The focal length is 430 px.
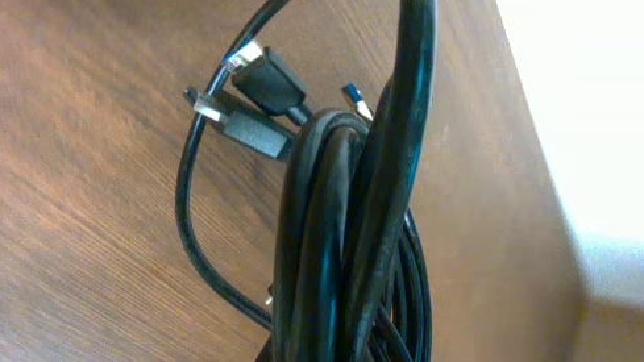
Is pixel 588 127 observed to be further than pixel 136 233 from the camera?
Yes

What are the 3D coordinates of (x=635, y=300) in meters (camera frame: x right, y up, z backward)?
(0.646, -0.247, -0.856)

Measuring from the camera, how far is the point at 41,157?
0.697 ft

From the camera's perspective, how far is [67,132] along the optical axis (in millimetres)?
220

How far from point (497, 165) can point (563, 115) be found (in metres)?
0.14

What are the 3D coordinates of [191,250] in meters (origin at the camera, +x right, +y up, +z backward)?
(-0.082, -0.044, -0.268)

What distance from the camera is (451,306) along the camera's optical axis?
1.653 ft

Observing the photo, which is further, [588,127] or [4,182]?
[588,127]

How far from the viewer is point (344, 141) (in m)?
0.09

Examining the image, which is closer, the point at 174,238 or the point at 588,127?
the point at 174,238

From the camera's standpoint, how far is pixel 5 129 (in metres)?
0.20

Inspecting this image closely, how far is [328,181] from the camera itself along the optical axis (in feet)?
0.26

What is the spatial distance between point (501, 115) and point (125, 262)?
489mm

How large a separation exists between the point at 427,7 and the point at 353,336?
5.9 centimetres

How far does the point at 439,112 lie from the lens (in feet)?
1.50

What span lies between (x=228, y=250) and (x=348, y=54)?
0.612 feet

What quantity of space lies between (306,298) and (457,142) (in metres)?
0.45

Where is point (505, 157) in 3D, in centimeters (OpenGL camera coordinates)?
(24.7, 3.2, -57.6)

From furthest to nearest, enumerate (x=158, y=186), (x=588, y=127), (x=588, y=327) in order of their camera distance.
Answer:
1. (x=588, y=327)
2. (x=588, y=127)
3. (x=158, y=186)

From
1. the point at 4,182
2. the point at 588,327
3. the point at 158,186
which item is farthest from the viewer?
the point at 588,327

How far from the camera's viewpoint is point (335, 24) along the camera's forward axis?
0.35 m

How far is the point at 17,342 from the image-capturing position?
208mm

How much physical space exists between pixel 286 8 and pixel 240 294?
20.5 cm
